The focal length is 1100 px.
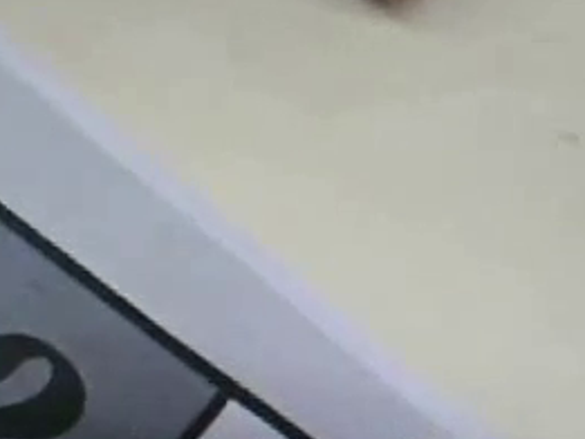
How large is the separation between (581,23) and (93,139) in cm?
7.5

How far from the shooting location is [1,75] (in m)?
0.163

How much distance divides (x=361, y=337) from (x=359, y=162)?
1.02 inches

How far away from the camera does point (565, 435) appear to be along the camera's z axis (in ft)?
0.530

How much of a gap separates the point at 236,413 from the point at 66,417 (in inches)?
0.97

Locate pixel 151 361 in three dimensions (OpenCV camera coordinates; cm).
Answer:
(-2.0, 2.1, 15.8)

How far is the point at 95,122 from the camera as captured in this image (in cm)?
16.3

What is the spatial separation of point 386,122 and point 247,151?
21mm

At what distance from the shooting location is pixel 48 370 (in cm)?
15.7

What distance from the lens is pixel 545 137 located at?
0.555 feet

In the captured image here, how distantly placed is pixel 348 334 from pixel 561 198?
0.037 m

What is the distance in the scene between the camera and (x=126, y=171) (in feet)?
0.533

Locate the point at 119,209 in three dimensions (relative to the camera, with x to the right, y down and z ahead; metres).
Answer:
(-0.025, -0.002, 0.161)

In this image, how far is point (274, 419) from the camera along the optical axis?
6.22 inches

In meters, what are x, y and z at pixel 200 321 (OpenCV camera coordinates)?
(-0.013, 0.015, 0.160)

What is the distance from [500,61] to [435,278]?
0.112 feet

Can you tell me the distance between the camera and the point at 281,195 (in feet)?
0.539

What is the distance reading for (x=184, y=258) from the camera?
161 mm
